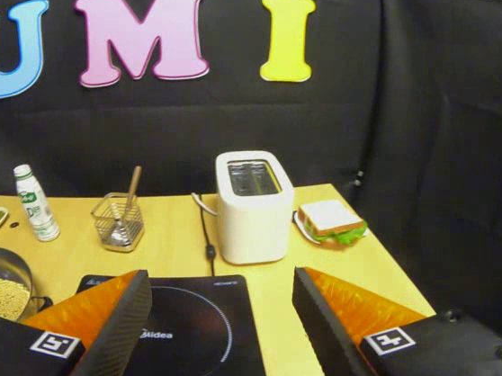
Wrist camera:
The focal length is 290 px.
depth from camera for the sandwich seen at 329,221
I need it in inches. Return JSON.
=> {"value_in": 20.9}
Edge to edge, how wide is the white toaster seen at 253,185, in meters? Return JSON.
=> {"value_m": 0.121}
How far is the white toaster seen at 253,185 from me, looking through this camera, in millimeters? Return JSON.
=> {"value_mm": 527}
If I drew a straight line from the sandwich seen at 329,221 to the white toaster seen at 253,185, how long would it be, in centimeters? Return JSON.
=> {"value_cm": 18.2}
